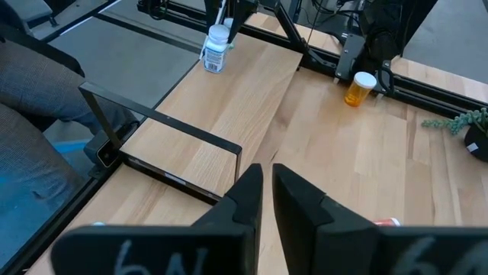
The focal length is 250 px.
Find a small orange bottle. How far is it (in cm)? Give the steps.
Location: (363, 84)
Opposite edges: (352, 106), (368, 73)
Size in the image = √((368 − 352)² + (106 − 73)²) = 37 px
Real size ≈ 7.7 cm
Distance = focal length × real size / size in the image = 250 × 7.7 / 37 = 52.0 cm
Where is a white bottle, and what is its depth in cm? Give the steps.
Location: (216, 45)
Opposite edges: (213, 71), (219, 24)
Size in the image = √((219 − 213)² + (71 − 24)²) = 47 px
Real size ≈ 9.4 cm
Distance = focal length × real size / size in the image = 250 × 9.4 / 47 = 50.0 cm
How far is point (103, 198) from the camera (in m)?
0.38
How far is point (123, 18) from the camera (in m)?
2.31
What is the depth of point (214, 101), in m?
0.47
